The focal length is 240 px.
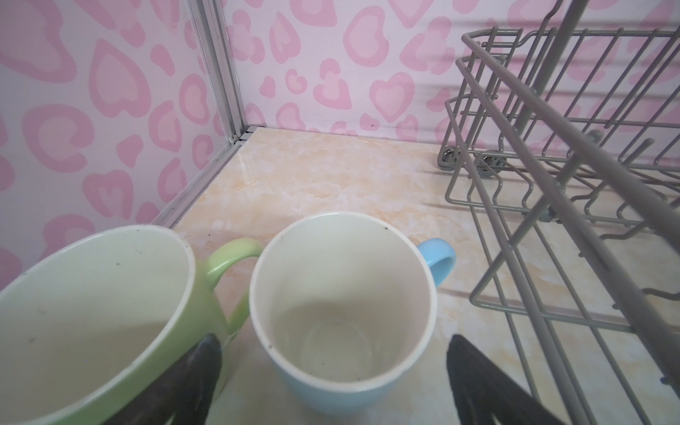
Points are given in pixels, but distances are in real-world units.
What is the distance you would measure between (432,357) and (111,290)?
0.718ft

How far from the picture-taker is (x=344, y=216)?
13.7cm

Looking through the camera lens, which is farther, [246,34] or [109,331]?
[246,34]

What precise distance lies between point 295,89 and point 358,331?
388mm

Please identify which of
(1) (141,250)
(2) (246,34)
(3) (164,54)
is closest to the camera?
(1) (141,250)

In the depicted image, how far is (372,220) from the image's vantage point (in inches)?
5.27

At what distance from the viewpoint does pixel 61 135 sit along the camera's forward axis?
0.227 meters

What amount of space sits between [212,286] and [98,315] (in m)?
0.074

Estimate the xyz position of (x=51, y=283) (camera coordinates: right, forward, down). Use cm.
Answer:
(-13.7, 11.6, 3.3)

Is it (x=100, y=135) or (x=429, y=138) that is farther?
(x=429, y=138)

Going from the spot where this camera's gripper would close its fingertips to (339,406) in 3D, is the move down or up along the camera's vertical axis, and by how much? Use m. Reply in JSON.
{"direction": "down", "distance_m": 0.021}

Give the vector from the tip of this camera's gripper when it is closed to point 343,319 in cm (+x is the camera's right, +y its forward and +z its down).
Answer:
(1.1, 10.4, 3.3)

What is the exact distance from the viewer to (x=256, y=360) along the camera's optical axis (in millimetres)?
178

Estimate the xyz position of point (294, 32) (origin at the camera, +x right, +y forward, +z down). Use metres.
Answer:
(-0.058, 0.373, -0.265)

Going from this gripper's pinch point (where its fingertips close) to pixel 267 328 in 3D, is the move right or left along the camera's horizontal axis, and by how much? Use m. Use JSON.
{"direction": "left", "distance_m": 0.026}

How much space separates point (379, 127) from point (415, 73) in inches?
3.86

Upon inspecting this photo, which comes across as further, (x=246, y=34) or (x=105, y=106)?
(x=246, y=34)

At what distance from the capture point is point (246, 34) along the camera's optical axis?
38.7 centimetres

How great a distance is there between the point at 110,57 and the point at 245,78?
0.205 metres

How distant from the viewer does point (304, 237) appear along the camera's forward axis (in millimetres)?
137

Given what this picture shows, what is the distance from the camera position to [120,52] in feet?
0.878

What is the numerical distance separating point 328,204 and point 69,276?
223 mm

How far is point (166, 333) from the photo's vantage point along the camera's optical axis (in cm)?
9.3

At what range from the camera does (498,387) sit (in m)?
0.066

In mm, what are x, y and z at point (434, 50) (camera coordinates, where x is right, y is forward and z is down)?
(155, 355, -228)

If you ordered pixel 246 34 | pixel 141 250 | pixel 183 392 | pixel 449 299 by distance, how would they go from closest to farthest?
pixel 183 392
pixel 141 250
pixel 449 299
pixel 246 34

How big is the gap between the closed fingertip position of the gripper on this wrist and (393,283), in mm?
59
